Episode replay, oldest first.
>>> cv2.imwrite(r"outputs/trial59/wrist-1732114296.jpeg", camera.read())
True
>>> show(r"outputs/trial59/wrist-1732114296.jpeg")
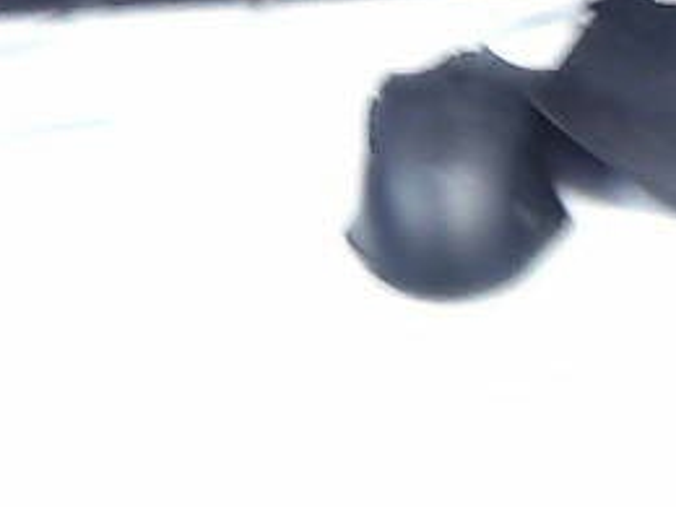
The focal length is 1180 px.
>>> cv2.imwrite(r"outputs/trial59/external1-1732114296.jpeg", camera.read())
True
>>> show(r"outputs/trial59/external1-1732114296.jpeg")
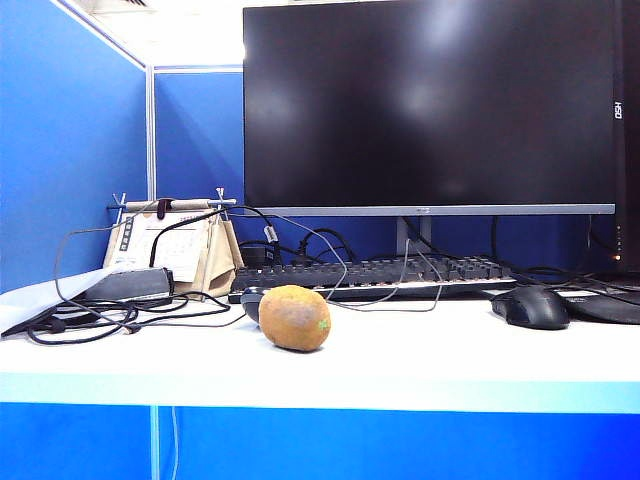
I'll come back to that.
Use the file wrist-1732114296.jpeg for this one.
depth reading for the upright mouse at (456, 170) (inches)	13.2
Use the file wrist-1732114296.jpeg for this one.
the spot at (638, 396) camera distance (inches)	11.5
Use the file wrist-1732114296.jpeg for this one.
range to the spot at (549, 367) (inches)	12.0
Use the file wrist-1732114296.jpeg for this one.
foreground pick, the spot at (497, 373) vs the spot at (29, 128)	spot at (497, 373)
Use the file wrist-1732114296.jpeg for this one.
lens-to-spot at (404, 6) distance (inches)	19.0
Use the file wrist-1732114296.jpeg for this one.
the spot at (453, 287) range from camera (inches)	13.0
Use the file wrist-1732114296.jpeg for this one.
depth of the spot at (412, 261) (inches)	13.1
